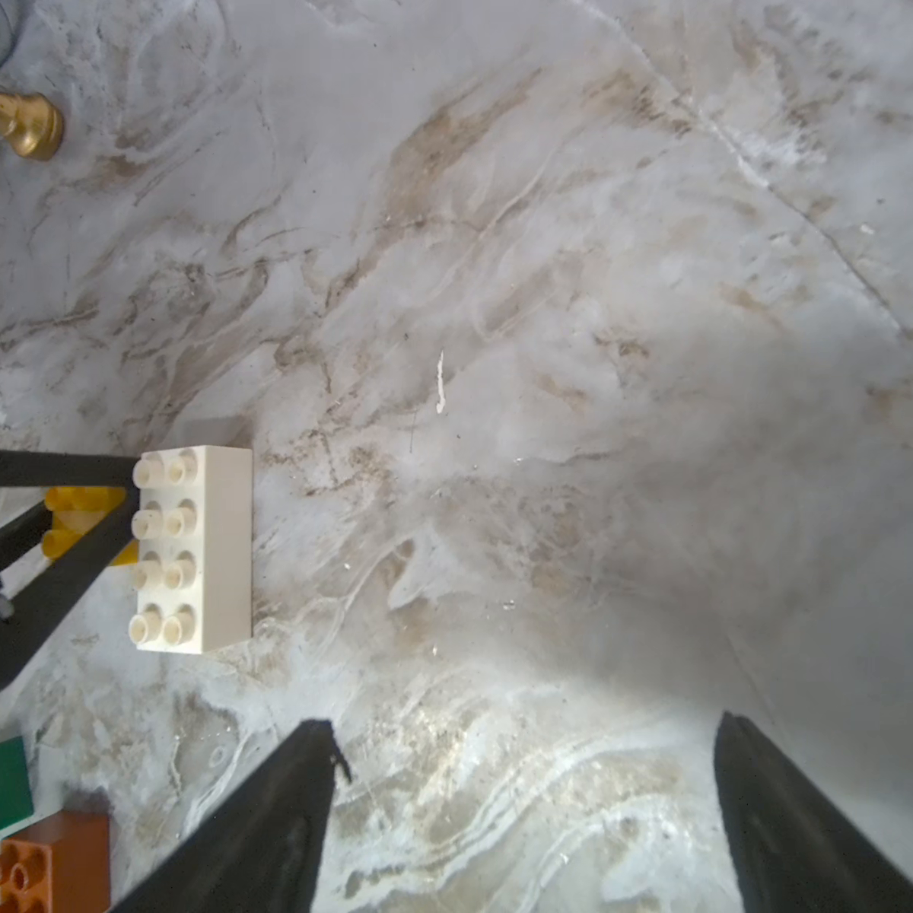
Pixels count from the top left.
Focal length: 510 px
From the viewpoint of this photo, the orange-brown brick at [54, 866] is 18.5 cm away.
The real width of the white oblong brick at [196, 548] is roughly 3.8 cm.
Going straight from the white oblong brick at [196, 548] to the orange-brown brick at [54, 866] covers 12.8 cm.
